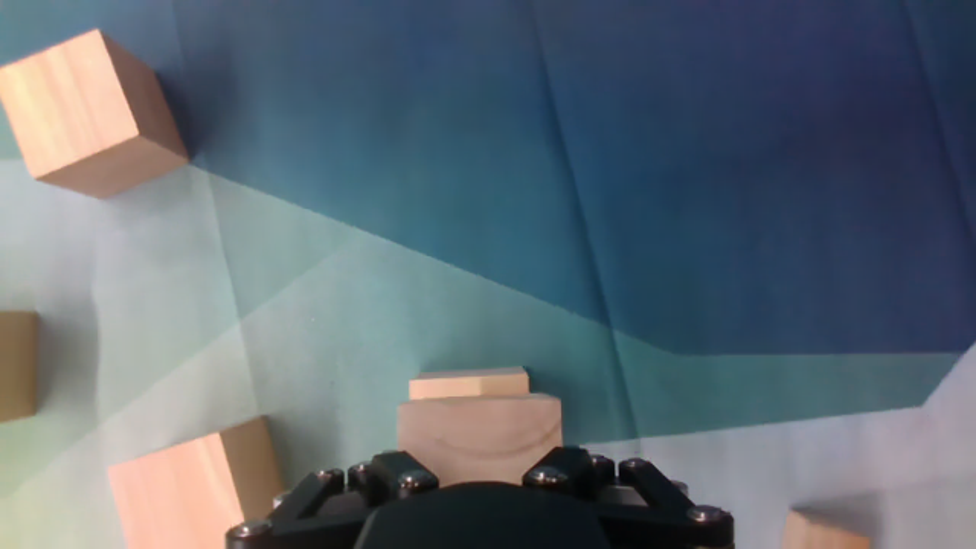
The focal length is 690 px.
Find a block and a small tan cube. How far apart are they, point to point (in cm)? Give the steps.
Block: at (93, 124), depth ≈ 34.8 cm
Small tan cube: at (19, 322), depth ≈ 38.3 cm
Gap across the image ≈ 12.0 cm
Depth gap = 38.3 - 34.8 = 3.5 cm
Straight-line distance = √(gap across the image² + depth gap²) = √(12.0² + 3.5²) = 12.5 cm
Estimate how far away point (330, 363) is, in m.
0.40
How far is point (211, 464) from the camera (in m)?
0.34
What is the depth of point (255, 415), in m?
0.39
